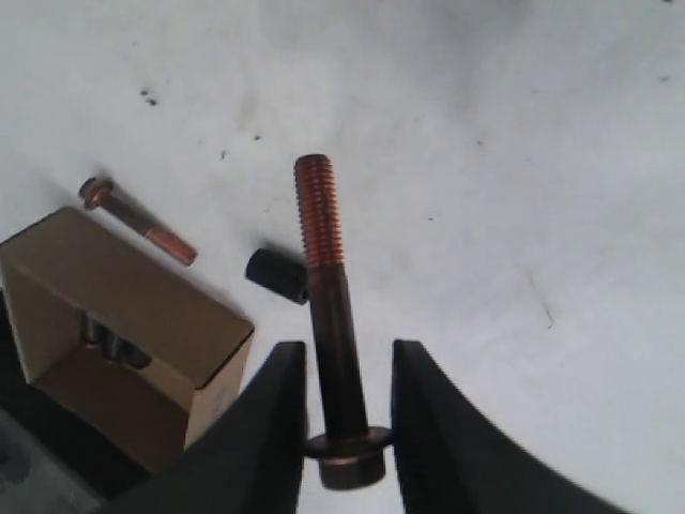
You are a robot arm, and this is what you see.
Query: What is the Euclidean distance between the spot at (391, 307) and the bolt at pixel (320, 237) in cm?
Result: 14.0 centimeters
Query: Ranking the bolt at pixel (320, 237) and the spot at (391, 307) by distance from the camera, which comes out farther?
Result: the spot at (391, 307)
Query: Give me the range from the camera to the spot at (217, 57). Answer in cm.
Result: 22.2 centimeters
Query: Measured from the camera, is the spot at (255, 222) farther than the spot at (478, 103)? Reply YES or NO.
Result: YES
